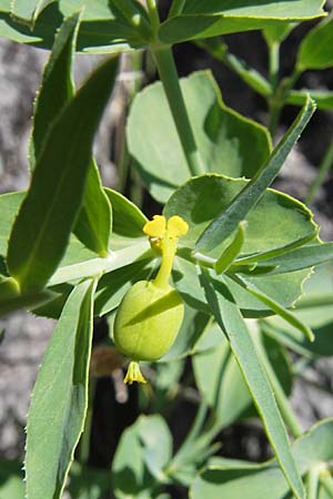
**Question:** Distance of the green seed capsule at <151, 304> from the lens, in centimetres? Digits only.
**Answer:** 10.4

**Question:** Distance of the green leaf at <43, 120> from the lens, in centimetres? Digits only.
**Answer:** 9.9

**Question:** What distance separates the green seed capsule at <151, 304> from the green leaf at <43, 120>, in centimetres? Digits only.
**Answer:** 1.9

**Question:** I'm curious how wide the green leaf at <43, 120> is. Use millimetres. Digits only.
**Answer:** 5

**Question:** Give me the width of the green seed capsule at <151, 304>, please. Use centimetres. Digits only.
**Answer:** 0.5

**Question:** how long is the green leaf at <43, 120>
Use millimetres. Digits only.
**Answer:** 20

